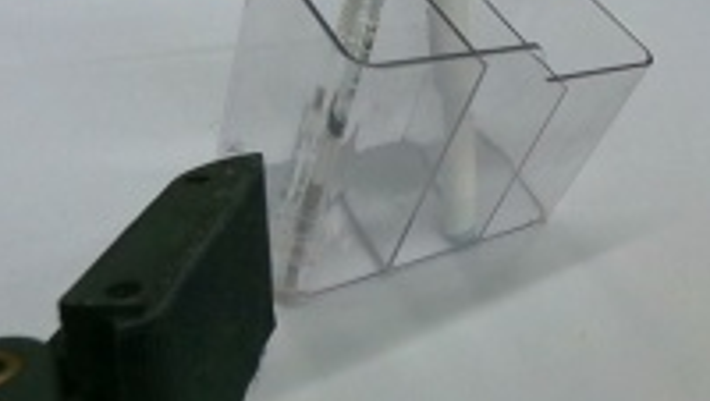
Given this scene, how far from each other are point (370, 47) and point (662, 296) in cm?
16.1

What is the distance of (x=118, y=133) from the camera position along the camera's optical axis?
28.8 centimetres

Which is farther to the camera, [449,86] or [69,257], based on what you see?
[69,257]

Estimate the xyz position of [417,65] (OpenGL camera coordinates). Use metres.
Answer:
(0.016, 0.034, -0.189)

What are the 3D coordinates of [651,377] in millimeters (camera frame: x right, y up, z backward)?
(107, -64, -272)

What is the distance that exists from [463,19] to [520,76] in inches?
1.46

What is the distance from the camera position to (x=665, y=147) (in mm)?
373

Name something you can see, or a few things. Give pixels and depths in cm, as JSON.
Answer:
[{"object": "thicker white stick", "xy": [449, 26], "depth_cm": 21.4}, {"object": "thin white pen", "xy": [356, 5], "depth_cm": 22.8}]

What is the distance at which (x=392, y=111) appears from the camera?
200 mm

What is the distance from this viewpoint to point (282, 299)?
0.845 ft

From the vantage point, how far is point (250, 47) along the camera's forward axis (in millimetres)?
230

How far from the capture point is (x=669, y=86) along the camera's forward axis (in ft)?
1.362

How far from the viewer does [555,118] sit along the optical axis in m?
0.248

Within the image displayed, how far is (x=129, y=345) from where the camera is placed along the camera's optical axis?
69 millimetres

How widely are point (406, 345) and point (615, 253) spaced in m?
0.110

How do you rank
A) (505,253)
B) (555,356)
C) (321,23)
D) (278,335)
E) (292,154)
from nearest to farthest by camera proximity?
(321,23), (292,154), (278,335), (555,356), (505,253)

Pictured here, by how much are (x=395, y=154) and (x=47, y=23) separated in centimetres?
17.7

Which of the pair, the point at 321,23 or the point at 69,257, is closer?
the point at 321,23
